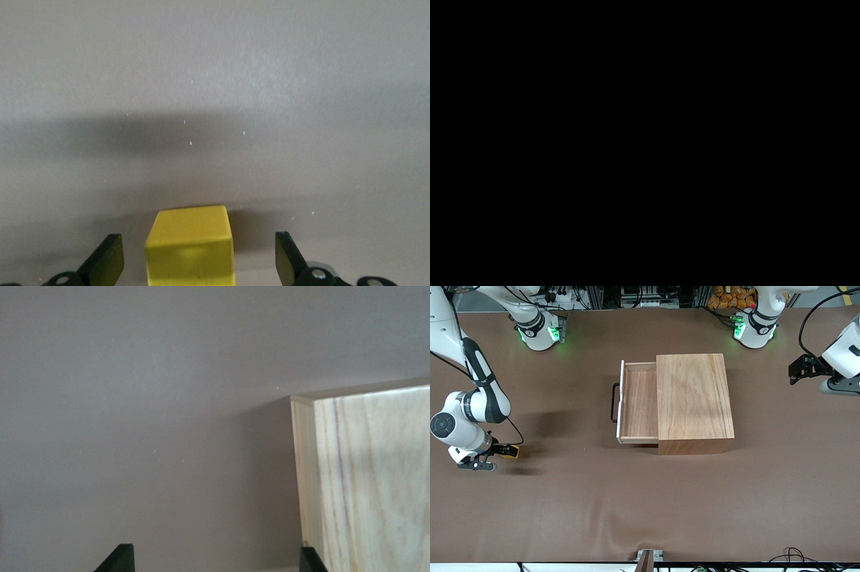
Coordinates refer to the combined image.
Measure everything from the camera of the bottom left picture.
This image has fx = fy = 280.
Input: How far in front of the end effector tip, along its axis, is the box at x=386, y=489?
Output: 25 centimeters
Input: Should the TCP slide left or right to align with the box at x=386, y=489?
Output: Right
